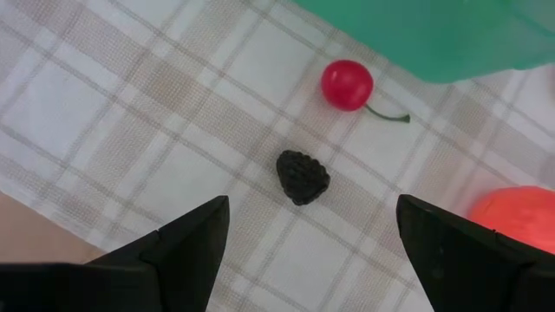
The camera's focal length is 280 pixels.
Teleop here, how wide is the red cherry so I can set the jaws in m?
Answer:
0.024 m.
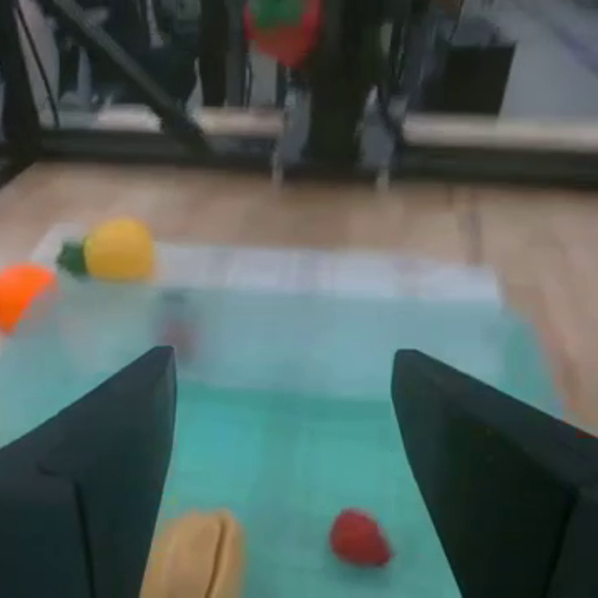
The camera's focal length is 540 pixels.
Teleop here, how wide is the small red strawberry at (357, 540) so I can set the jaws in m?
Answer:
0.026 m.
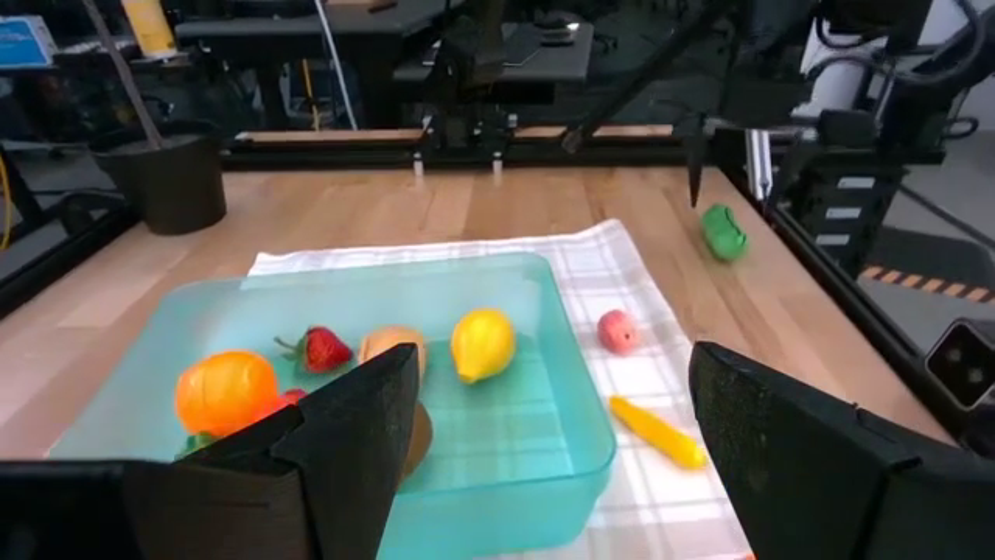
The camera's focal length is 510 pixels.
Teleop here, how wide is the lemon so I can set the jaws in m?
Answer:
0.041 m.
